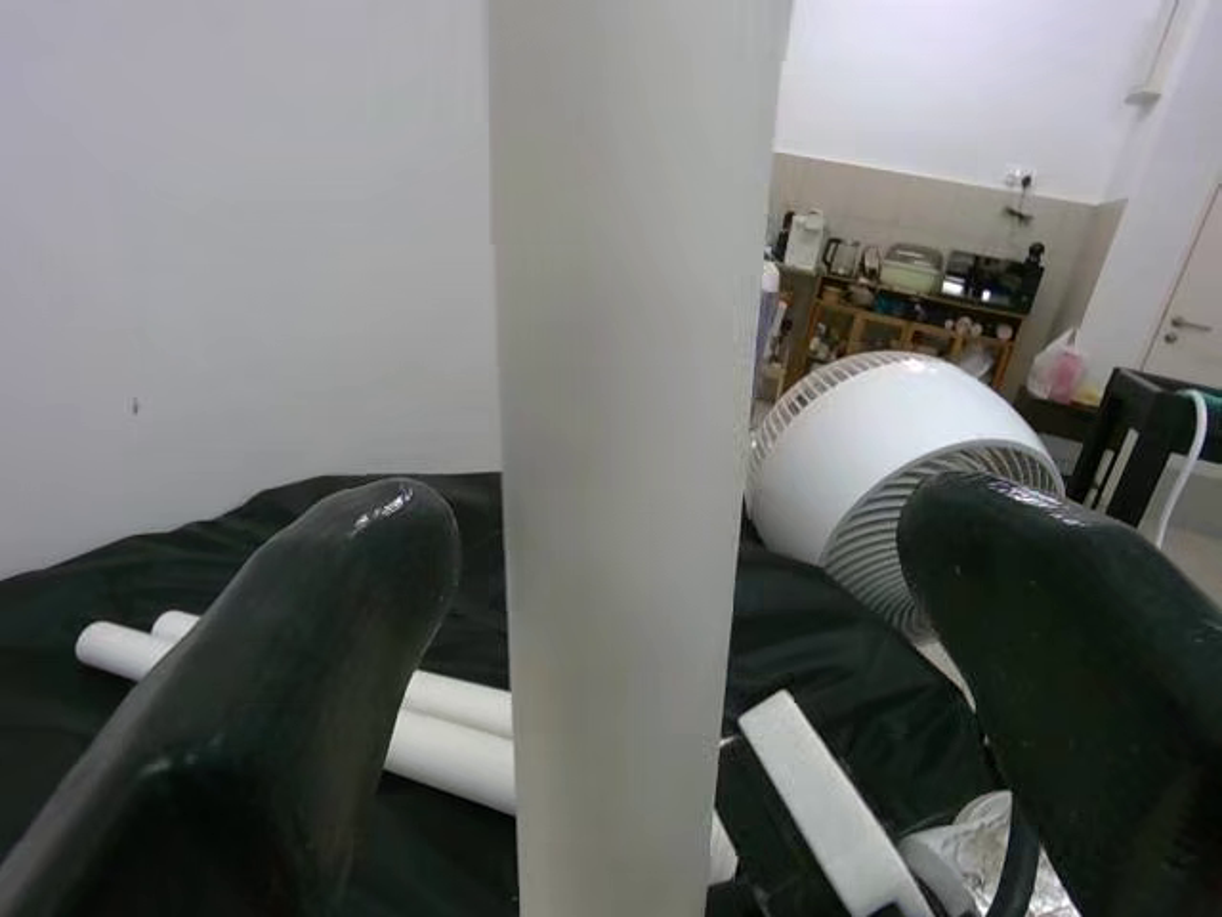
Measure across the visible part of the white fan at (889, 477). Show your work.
Actual span ≈ 23.9 cm
Edges: (808, 560), (981, 385)
Apparent span = √((981 − 808)² + (560 − 385)²) = 246 px
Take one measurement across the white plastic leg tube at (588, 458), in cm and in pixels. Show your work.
Actual span ≈ 2.9 cm
Edges: (503, 458), (741, 458)
Apparent span = 741 − 503 = 238 px
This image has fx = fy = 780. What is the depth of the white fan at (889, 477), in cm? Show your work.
Distance = focal length × actual span ÷ apparent span = 780 × 23.9 ÷ 246 = 75.8 cm
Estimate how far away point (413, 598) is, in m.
0.085
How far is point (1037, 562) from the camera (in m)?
0.075
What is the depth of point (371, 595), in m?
0.074
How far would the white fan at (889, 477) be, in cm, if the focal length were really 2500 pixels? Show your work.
Distance = focal length × actual span ÷ apparent span = 2500 × 23.9 ÷ 246 = 242.9 cm
